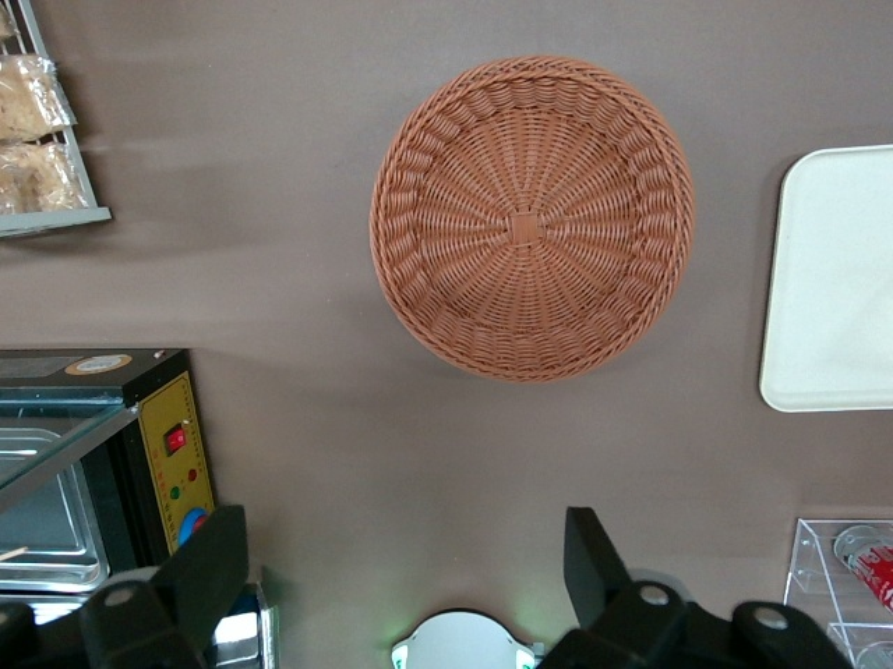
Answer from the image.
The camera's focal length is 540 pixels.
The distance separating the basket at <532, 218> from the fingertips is 41.4 centimetres.
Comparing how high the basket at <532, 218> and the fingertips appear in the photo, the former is higher.
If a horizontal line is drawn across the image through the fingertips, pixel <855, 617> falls below it.
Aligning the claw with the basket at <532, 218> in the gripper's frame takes 9.4 centimetres right and 11.1 centimetres up.
